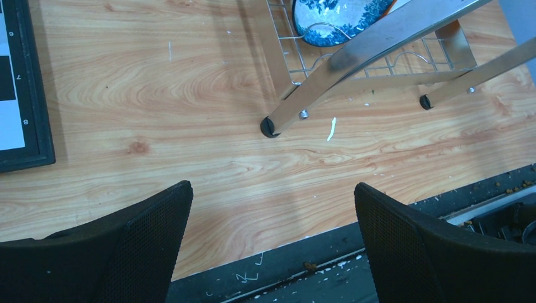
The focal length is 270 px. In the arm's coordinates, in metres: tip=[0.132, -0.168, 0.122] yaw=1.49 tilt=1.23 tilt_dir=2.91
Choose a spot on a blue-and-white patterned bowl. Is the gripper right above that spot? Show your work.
Blue-and-white patterned bowl: pixel (352, 15)
Spot straight below the gripper: (222, 211)
Error right in the image ≈ 0.112 m
Error up in the image ≈ 0.216 m
Image right, in the arm's axes = (cos(yaw), sin(yaw)) = (cos(1.49), sin(1.49)) = (0.081, 0.997)
Image up, in the arm's axes = (-sin(yaw), cos(yaw)) = (-0.997, 0.081)
Move = error right × image right + error up × image up = 0.112 × (0.081, 0.997) + 0.216 × (-0.997, 0.081) = (-0.206, 0.129) m
Goal = tip + move = (0.132, -0.168) + (-0.206, 0.129) = (-0.074, -0.039) m
Length of the move = √((-0.206)² + 0.129²) = 0.243 m
Lined up (within 0.02 m)? 0.243 ≥ 0.02, so no
